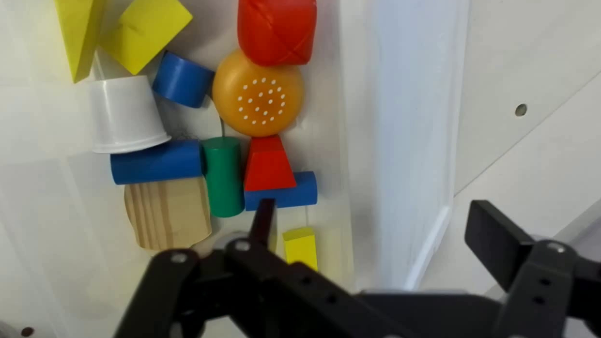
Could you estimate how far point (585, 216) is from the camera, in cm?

Around 29.3 cm

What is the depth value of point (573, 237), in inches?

Around 11.6 in

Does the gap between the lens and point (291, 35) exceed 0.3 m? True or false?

False

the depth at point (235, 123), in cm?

Around 27.4 cm

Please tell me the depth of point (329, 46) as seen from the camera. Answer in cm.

Around 28.7 cm

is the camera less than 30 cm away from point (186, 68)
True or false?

True

